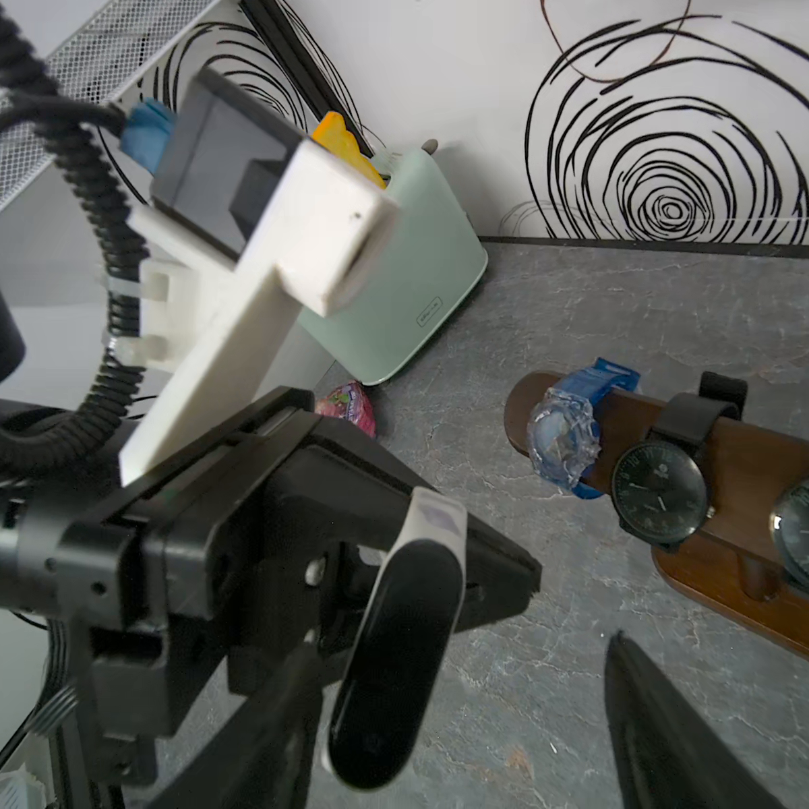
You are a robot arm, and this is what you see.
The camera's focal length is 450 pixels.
Prompt: How distant is the watch from the gripper fingertips?
Response: I'd put it at 15 mm.

